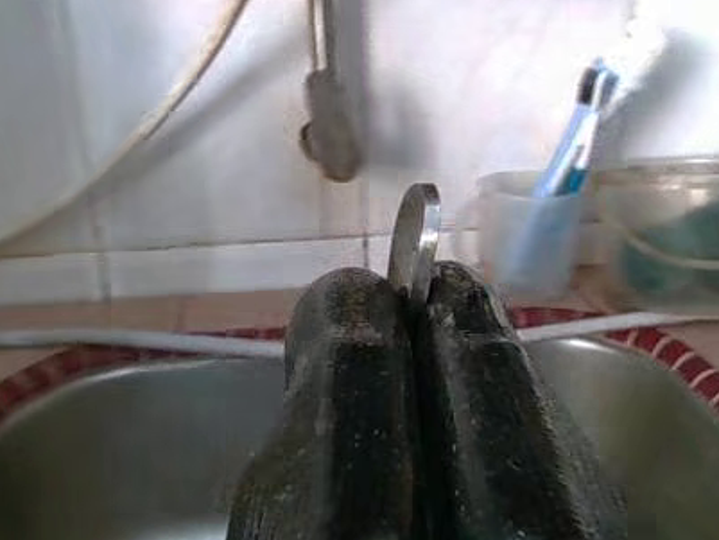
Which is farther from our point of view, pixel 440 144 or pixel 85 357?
pixel 440 144

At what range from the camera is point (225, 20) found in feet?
1.333

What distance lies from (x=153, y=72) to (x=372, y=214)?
180 mm

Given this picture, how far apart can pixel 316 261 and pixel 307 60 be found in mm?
145

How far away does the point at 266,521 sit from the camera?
61 mm

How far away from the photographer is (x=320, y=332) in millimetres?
80

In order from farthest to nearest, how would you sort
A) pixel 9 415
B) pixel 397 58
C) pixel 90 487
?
pixel 397 58 > pixel 90 487 > pixel 9 415

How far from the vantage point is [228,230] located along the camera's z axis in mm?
515

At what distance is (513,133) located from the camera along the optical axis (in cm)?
51.8

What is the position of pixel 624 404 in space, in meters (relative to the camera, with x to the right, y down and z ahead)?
(0.168, 0.085, 0.460)

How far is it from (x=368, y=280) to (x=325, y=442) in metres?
0.032

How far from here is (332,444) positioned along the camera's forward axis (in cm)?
6.3

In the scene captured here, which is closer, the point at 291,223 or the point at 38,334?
the point at 38,334

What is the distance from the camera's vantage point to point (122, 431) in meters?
0.449

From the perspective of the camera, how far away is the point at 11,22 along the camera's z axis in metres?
0.447

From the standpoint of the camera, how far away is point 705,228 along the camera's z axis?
43.3 centimetres

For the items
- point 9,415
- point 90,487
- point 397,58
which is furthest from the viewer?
point 397,58

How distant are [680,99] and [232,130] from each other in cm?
32.7

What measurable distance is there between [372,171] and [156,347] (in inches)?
7.56

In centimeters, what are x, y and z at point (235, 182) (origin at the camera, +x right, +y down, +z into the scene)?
(-8.7, -6.2, 50.3)

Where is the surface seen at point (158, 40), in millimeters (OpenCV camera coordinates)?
(-131, -150, 462)

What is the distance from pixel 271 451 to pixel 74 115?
18.11 inches

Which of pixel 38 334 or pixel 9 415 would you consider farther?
pixel 38 334
